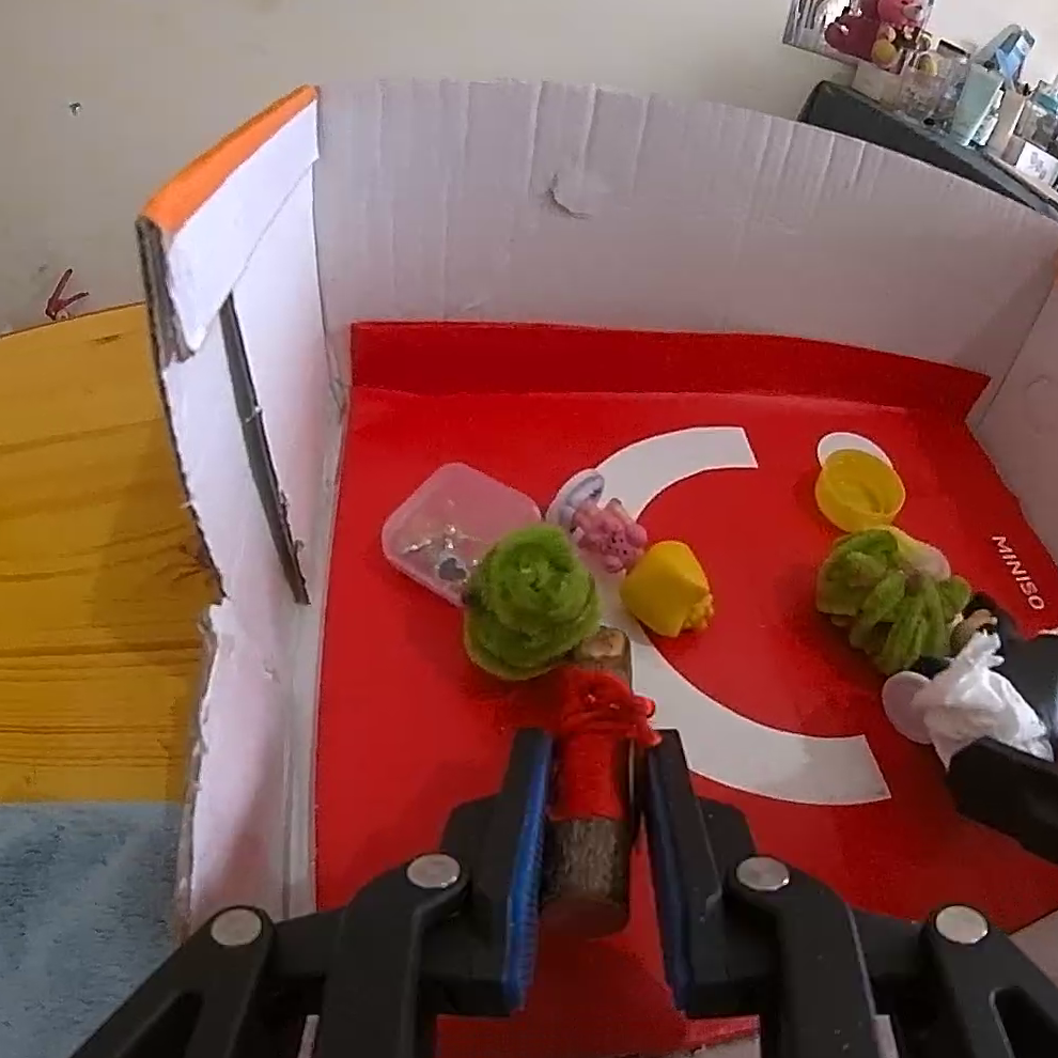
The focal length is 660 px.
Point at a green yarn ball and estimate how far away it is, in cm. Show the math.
Pixel: (532, 601)
Endpoints: (465, 641), (585, 566)
Size in the image = sqrt((585 - 465)^2 + (641 - 566)^2) = 142 px
Physical size: about 3.1 cm
Depth = focal length * physical size / size in the image = 660 * 3.1 / 142 = 14.4 cm
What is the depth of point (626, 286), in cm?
19.8
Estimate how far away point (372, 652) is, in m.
0.153
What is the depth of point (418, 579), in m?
0.165
